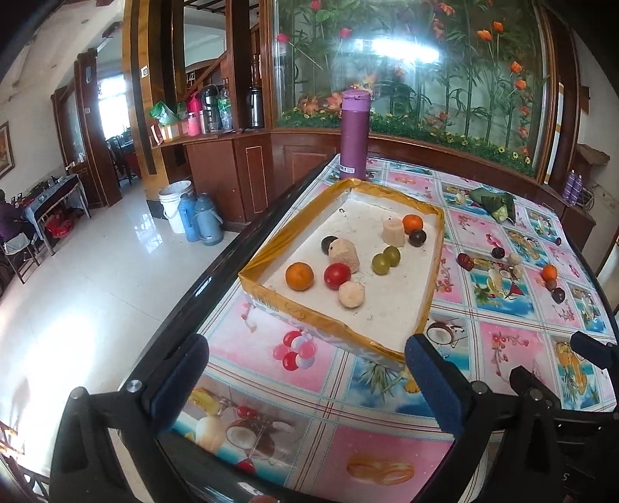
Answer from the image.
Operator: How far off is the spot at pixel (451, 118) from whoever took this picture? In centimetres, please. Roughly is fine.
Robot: 98cm
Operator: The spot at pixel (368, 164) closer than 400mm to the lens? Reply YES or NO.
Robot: NO
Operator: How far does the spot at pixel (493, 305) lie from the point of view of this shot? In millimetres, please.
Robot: 244mm
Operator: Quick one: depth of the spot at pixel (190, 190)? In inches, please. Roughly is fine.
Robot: 62in
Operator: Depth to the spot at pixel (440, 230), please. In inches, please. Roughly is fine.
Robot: 12in
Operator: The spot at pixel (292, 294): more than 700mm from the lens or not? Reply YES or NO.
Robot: NO
